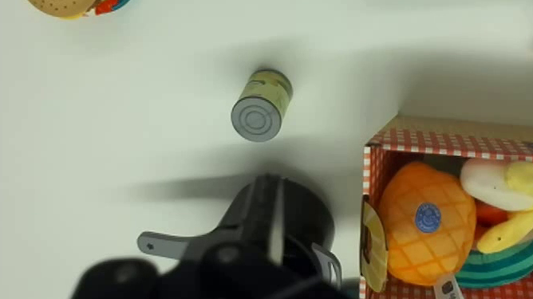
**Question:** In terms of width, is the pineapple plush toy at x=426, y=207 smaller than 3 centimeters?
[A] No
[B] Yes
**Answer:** [A] No

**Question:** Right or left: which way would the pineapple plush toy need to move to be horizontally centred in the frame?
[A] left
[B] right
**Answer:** [A] left

